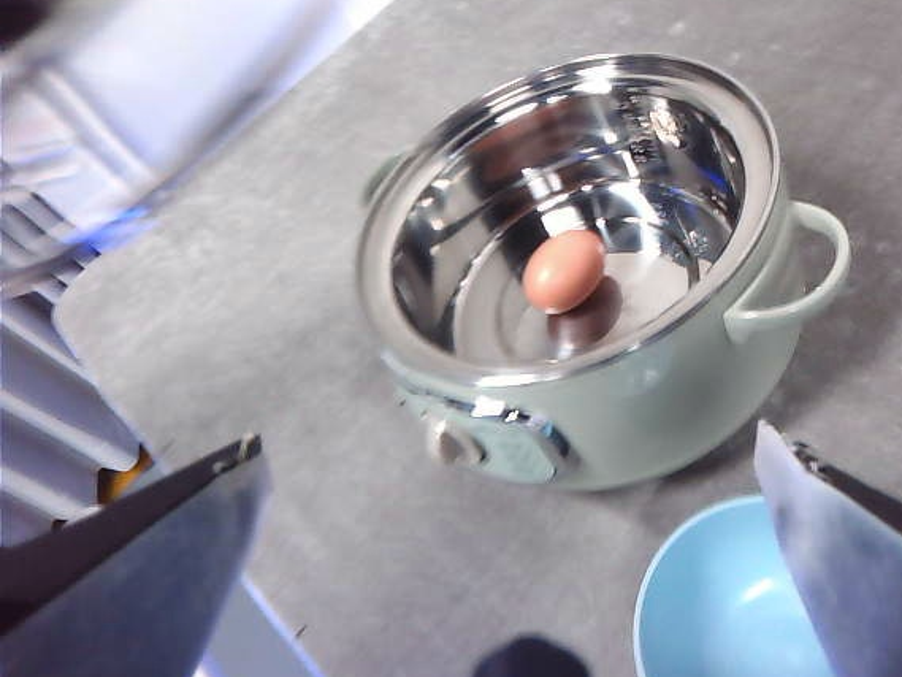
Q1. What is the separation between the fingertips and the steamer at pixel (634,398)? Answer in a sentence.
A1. From the end effector fingertips to the steamer at pixel (634,398) it is 0.201 meters.

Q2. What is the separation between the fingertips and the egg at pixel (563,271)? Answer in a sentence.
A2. From the end effector fingertips to the egg at pixel (563,271) it is 0.287 meters.

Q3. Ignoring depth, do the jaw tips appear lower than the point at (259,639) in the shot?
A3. No.

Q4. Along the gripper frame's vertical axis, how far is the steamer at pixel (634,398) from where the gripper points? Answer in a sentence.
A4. For the arm to point straight at the steamer at pixel (634,398), its up/down shift in the gripper's frame is 0.081 meters down.

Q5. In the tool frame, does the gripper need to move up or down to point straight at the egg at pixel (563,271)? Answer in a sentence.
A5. In the gripper frame, pointing straight at the egg at pixel (563,271) requires the gripper to move down.

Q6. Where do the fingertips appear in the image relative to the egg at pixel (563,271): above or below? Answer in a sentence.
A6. In the image, the fingertips are below the egg at pixel (563,271).

